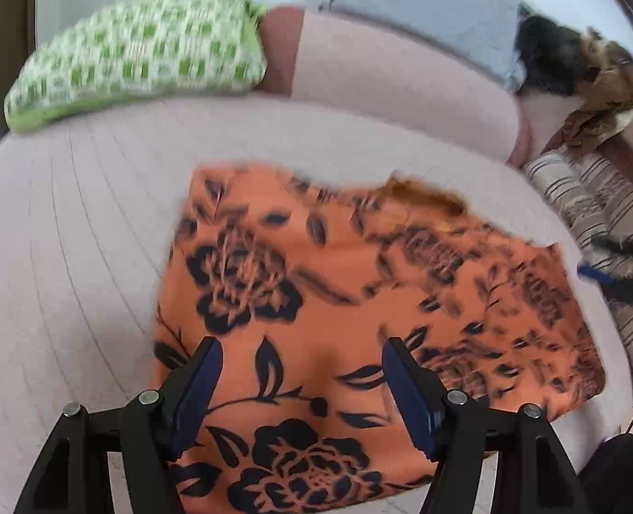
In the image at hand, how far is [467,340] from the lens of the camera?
191 mm

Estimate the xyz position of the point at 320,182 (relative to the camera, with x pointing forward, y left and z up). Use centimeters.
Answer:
(31.2, -0.5, 8.4)

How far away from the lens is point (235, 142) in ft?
1.092

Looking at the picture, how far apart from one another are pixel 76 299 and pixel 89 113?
0.399 metres

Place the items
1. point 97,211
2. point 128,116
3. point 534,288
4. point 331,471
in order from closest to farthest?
point 331,471, point 97,211, point 534,288, point 128,116

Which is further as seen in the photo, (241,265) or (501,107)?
(501,107)

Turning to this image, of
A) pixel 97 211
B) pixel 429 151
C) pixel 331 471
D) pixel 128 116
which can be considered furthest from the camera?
pixel 429 151

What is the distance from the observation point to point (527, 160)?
2.056 feet

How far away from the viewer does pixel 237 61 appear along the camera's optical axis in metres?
0.369

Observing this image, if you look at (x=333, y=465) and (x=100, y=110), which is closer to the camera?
(x=333, y=465)

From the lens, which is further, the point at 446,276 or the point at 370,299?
the point at 446,276

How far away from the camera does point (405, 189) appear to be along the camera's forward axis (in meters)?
0.289

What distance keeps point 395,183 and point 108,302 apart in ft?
0.924

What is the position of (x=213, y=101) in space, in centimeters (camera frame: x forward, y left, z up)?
(41.5, 17.4, 27.3)

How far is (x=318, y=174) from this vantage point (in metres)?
0.323

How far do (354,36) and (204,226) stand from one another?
55.0 cm

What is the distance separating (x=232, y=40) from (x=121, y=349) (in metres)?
0.461

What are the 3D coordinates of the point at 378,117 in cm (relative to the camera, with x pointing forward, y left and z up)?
(55.0, -13.7, 30.3)

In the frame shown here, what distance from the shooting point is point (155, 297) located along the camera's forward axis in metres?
0.174

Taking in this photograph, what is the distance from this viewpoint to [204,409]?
3.21 inches

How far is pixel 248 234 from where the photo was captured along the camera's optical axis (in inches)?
7.69

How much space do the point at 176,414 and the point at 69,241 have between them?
22.2 centimetres

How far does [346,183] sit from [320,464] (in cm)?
28.5
